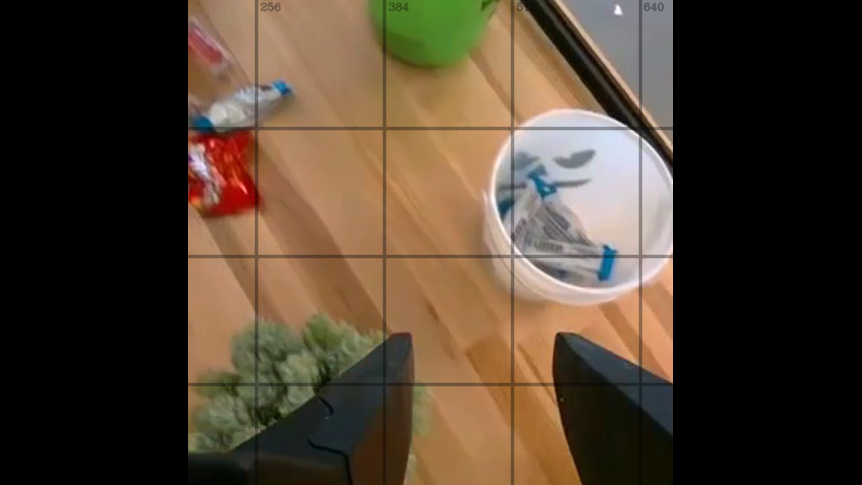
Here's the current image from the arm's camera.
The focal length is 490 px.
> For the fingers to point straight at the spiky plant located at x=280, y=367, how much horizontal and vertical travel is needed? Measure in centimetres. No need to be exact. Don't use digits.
Left: ten centimetres and down: nine centimetres.
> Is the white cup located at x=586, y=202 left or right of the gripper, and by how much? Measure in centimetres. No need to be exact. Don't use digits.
Right: twelve centimetres.
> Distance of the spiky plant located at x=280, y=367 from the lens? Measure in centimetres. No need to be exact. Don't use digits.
Twenty-eight centimetres.
